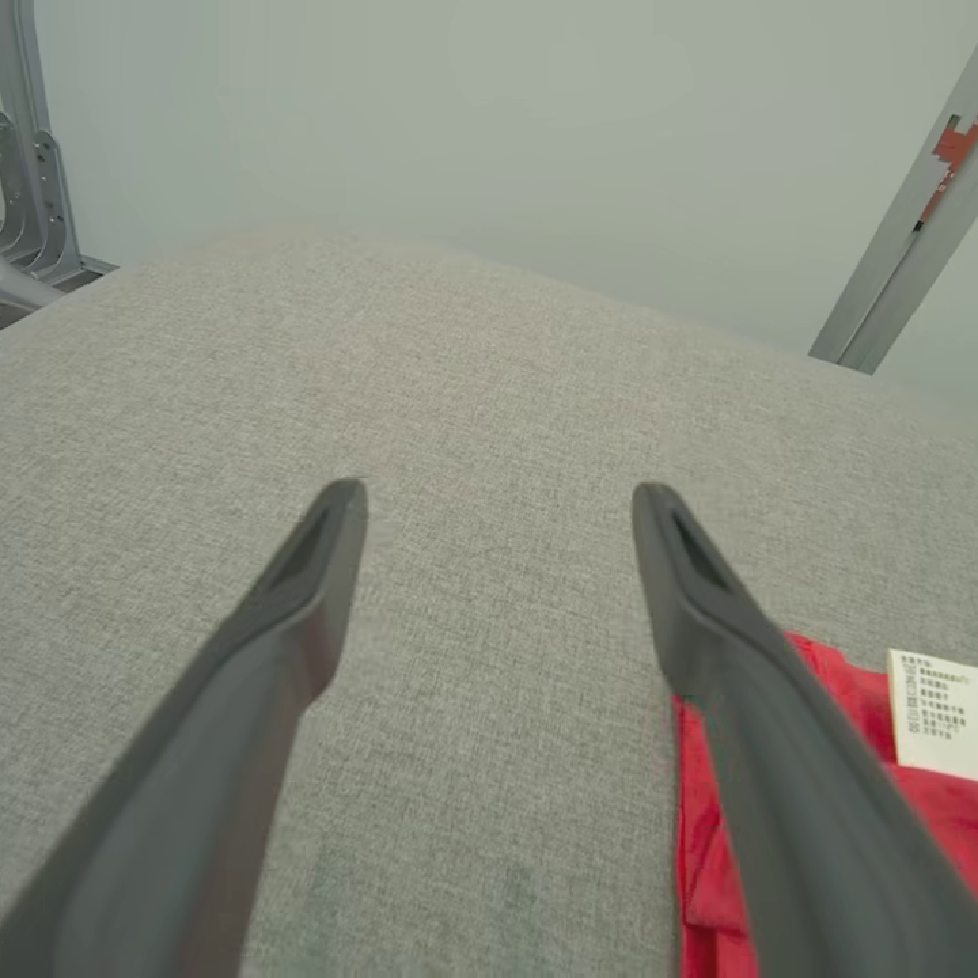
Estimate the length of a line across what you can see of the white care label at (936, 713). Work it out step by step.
Actual size ≈ 3.1 cm
Endpoints: (932, 656), (941, 772)
Size in the image = √((941 − 932)² + (772 − 656)²) = 116 px
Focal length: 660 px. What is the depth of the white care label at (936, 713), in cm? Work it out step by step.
Depth = focal length × actual size ÷ size in the image = 660 × 3.1 ÷ 116 = 17.6 cm
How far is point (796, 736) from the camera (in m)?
0.064
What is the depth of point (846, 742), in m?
0.063
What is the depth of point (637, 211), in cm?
68.2
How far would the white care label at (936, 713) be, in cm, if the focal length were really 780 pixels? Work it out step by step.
Depth = focal length × actual size ÷ size in the image = 780 × 3.1 ÷ 116 = 20.8 cm
